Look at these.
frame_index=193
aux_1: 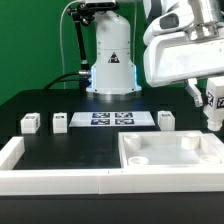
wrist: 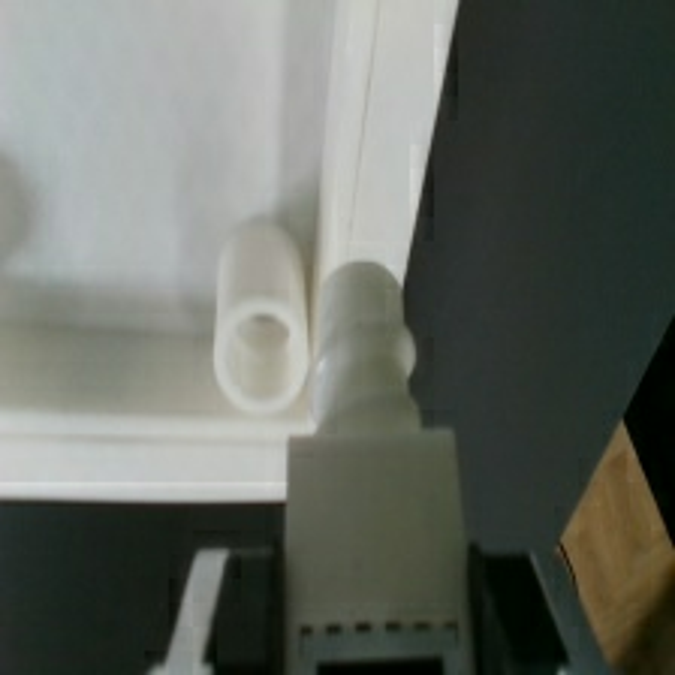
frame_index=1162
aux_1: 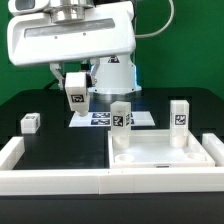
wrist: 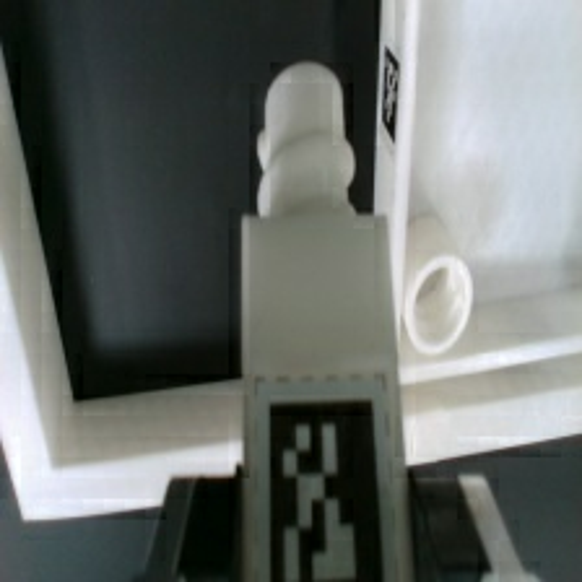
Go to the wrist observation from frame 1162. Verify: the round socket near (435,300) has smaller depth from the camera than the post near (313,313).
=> No.
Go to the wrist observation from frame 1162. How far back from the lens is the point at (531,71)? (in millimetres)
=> 201 millimeters.
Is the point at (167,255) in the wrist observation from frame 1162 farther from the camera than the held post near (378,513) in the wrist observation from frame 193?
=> Yes.
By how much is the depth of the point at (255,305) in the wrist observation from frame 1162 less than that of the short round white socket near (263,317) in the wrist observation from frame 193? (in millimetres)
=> 91 millimeters.
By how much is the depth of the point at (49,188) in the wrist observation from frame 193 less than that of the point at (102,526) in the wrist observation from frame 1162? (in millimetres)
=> 101 millimeters.
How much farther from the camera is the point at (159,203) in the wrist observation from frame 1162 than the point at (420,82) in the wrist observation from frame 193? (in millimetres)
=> 75 millimeters.
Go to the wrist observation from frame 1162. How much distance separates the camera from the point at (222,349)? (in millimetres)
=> 231 millimeters.
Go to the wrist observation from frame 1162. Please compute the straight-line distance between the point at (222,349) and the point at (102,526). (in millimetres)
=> 105 millimeters.
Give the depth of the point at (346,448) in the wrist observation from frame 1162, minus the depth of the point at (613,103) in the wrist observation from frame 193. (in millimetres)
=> -100 millimeters.
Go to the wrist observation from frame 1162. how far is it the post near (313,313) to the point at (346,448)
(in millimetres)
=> 16 millimeters.
